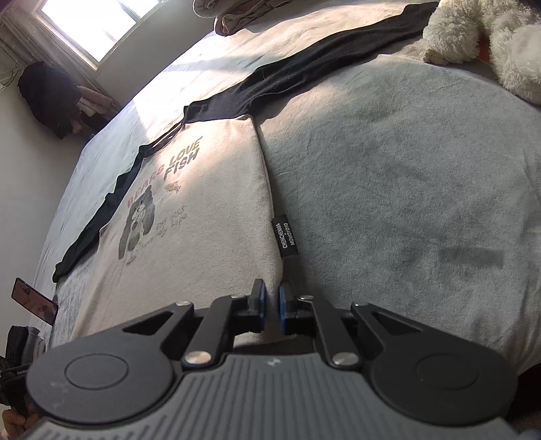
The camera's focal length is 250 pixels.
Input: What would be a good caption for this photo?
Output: A gripper reaches over a printed long-sleeved shirt lying on a grey sheet.
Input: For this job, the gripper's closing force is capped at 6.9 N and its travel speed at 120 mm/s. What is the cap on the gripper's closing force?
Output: The closing force is capped at 6.9 N.
Input: I'm trying to figure out if the black sleeves at (x=304, y=71) or point (x=131, y=158) is closer to the camera. Which?
Output: The black sleeves at (x=304, y=71)
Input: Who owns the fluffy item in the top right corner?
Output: The photo can't show who owns it.
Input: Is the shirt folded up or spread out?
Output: Spread out flat
